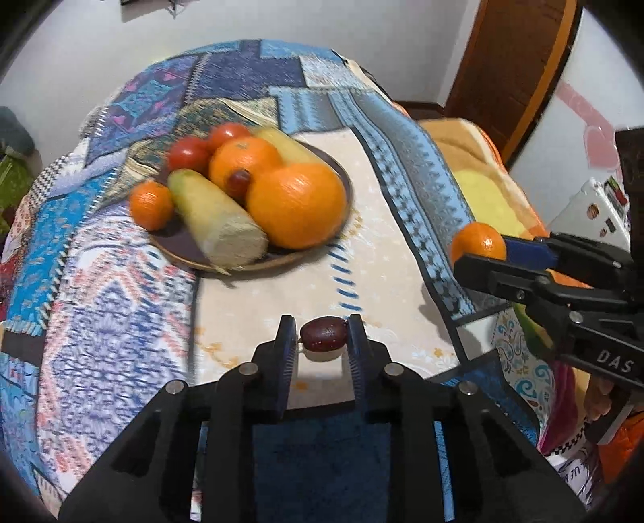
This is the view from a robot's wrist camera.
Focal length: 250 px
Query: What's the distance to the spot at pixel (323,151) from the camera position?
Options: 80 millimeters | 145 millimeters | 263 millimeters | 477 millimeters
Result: 263 millimeters
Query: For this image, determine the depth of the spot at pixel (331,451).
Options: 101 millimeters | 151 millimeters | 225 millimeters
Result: 101 millimeters
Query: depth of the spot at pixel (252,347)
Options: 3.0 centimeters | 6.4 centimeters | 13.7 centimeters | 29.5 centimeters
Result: 13.7 centimeters
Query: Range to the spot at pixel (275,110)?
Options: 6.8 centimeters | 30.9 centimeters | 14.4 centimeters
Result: 30.9 centimeters
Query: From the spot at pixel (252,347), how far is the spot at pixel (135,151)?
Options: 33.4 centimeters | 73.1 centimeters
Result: 33.4 centimeters
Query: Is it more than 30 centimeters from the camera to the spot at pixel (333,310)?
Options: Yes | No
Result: No
